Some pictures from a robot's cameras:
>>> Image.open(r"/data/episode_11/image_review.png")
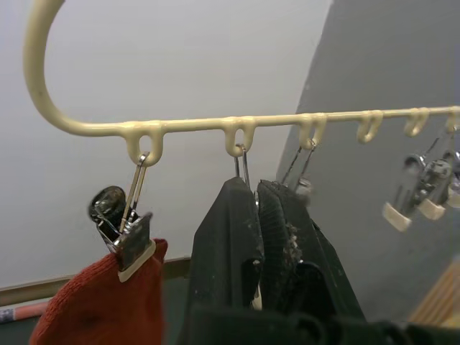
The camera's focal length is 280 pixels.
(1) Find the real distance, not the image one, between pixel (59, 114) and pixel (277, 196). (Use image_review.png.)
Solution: 8.7 cm
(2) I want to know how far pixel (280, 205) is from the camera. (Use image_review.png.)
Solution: 7.9 cm
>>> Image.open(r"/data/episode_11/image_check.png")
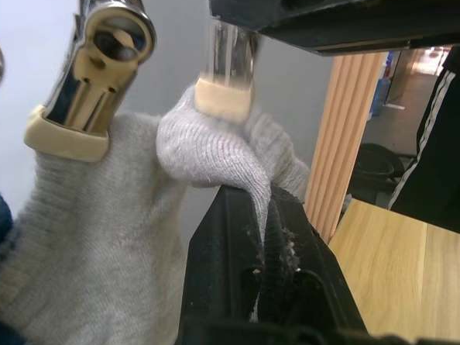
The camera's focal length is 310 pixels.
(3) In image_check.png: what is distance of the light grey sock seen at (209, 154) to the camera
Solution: 8.6 cm
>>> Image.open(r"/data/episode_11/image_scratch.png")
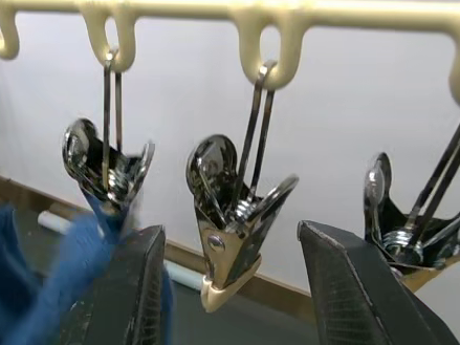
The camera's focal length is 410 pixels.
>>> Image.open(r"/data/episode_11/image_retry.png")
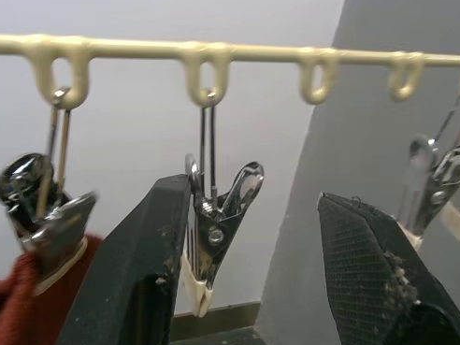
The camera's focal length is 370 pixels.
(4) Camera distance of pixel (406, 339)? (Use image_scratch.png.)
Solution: 6.3 cm
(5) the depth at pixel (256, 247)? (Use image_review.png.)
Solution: 6.5 cm
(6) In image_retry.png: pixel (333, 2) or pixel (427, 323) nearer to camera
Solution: Pixel (427, 323)
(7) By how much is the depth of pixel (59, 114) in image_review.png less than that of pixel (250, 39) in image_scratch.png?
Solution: 4.7 cm
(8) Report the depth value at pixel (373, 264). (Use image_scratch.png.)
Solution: 7.8 cm
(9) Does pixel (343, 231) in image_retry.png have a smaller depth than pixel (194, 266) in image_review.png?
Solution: No
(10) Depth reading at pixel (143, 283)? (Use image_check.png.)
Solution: 11.4 cm
